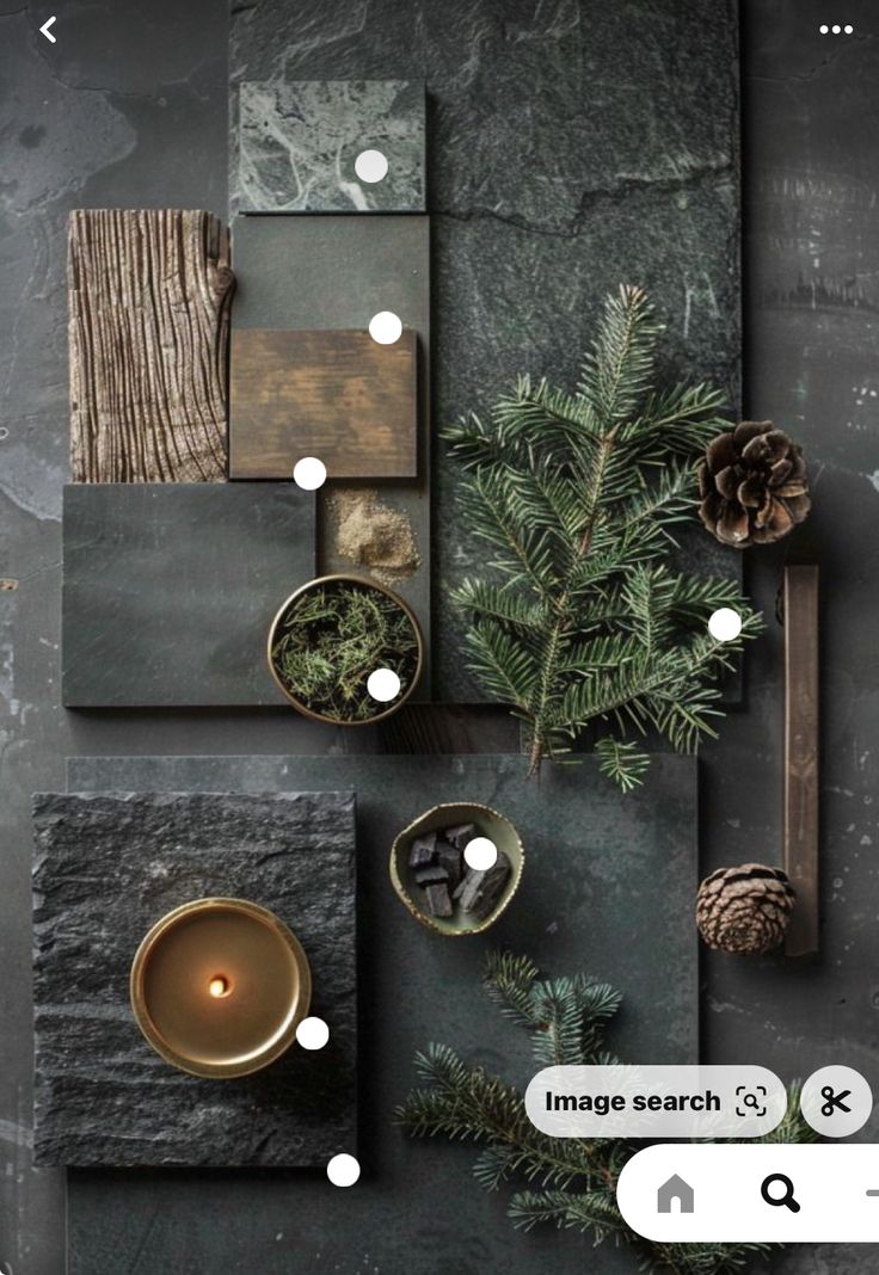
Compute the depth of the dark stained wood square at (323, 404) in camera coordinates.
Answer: about 90.0 centimeters
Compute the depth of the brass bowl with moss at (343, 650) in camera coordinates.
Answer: about 87.6 centimeters
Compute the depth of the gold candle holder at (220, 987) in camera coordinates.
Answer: about 84.5 centimeters
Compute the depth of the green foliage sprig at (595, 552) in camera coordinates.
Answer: about 89.0 centimeters
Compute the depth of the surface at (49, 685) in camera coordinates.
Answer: about 92.0 centimeters
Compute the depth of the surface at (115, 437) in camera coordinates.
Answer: about 90.8 centimeters
